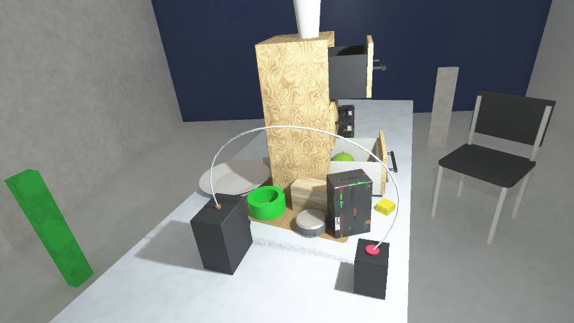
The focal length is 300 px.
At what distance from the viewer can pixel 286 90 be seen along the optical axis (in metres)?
0.795

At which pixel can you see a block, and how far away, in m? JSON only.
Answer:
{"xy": [309, 195], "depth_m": 0.847}

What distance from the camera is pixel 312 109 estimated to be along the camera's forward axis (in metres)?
0.805

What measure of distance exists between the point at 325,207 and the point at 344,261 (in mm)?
170

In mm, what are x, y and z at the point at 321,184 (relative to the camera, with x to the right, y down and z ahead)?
(98, 65, 856)

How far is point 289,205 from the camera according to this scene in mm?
933

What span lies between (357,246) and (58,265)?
2.036 m

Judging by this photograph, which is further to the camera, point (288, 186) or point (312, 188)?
point (288, 186)

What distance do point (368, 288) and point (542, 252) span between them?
6.178ft

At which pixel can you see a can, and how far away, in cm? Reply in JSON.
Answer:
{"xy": [311, 223], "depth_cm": 79.3}

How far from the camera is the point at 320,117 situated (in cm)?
81.1

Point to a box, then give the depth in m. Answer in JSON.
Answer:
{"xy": [349, 202], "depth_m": 0.737}

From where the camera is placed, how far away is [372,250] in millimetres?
603

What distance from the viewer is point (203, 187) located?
1037 millimetres

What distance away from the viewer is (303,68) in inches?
29.91

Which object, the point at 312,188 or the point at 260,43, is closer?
the point at 260,43

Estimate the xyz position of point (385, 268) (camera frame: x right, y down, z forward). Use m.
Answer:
(0.190, 0.204, 0.571)

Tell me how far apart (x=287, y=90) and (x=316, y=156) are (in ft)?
0.680

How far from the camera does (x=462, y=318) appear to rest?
1.511 m

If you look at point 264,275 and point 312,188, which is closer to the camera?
point 264,275

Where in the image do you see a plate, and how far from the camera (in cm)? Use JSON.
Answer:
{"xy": [234, 177], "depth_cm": 111.6}
